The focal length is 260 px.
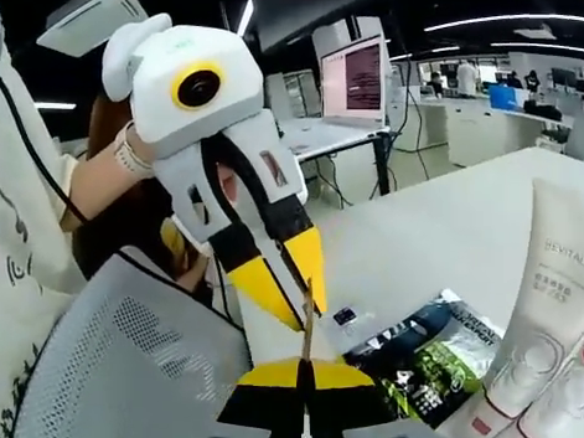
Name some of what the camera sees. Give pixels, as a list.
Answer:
- white tube [567, 274]

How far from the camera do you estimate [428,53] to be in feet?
12.859

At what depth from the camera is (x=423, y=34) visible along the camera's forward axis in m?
3.671

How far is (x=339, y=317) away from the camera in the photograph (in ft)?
0.918

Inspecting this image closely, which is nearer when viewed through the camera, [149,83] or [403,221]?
[149,83]

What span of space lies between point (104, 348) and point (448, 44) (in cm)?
587.4

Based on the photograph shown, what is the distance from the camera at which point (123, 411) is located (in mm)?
124

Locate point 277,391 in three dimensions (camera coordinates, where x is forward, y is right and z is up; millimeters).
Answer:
(73, -6, -56)

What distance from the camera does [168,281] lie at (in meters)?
0.237

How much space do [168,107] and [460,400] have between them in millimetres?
286

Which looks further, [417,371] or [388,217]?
[388,217]

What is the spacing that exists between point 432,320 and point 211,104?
0.895ft

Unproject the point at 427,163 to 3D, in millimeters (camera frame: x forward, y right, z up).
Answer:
(2768, 1581, 693)

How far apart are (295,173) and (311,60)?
521.6 centimetres

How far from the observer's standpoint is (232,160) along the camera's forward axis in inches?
6.19

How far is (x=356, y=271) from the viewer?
34.7 cm

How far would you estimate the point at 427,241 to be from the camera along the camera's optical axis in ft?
1.187
